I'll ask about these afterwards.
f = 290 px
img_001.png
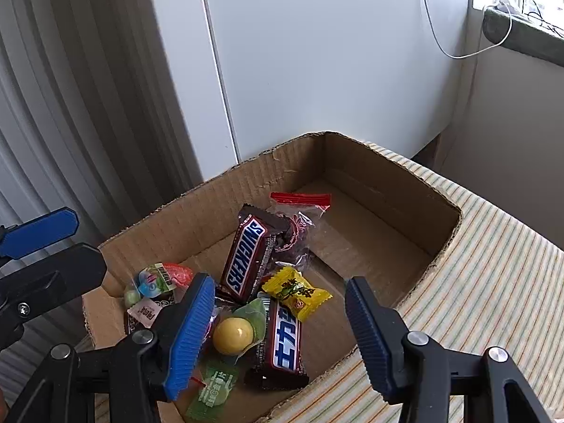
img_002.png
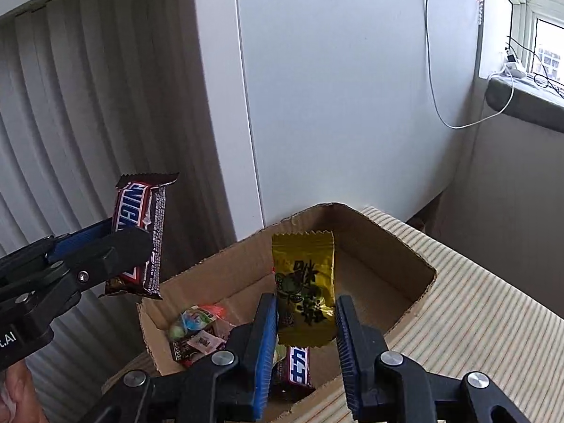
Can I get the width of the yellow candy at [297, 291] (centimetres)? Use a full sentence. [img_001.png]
The yellow candy at [297, 291] is roughly 2.4 centimeters across.
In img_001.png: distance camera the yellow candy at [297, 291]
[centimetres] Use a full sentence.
The yellow candy at [297, 291] appears at a camera distance of 19.3 centimeters.
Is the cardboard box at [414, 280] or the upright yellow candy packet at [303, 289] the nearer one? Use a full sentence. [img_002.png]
Of the cardboard box at [414, 280] and the upright yellow candy packet at [303, 289], the lower depth value goes to the upright yellow candy packet.
